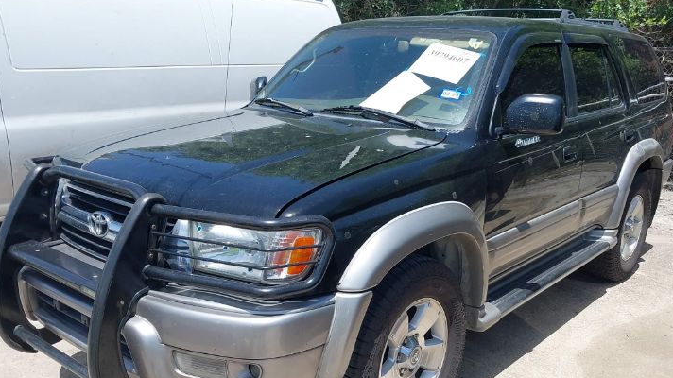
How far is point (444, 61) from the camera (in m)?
3.876
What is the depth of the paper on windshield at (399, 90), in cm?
382.6
